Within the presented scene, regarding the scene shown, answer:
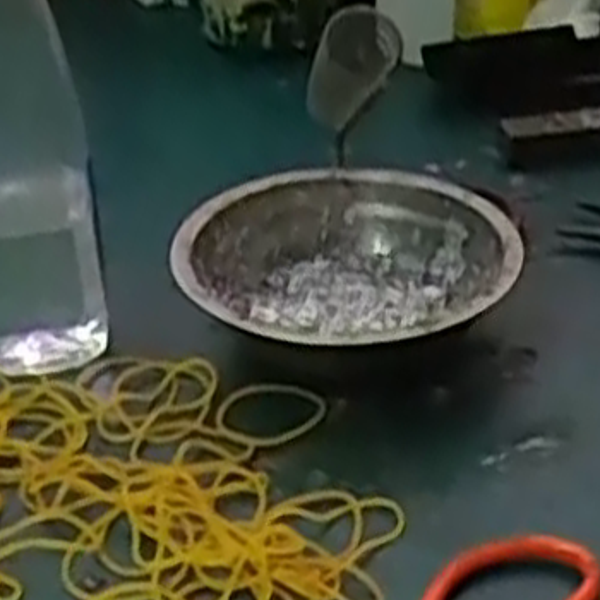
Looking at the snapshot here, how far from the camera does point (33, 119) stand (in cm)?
45.6

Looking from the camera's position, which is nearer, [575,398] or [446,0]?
[575,398]

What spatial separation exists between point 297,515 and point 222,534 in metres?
0.03

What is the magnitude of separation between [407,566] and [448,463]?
0.164ft

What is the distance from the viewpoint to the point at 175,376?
473 mm

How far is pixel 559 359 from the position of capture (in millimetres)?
467

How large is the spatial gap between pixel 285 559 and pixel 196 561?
0.093 ft

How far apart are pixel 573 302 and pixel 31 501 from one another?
0.737ft

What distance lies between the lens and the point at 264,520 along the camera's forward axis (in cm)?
39.0

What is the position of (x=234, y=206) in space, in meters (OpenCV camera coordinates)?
(-0.025, -0.036, 0.500)

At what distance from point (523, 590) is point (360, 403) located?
10.4cm

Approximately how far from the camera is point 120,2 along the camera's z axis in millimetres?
785

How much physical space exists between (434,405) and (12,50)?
18.8 centimetres

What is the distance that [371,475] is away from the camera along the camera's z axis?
0.42 m

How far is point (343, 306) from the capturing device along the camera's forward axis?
0.47m

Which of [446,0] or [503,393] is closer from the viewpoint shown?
[503,393]

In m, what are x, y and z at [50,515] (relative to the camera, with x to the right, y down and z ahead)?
(-0.080, 0.069, 0.406)

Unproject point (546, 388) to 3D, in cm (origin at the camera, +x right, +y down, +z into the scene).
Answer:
(9.0, 3.2, 45.4)

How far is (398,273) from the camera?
509 mm

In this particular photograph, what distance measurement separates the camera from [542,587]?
37.4 centimetres
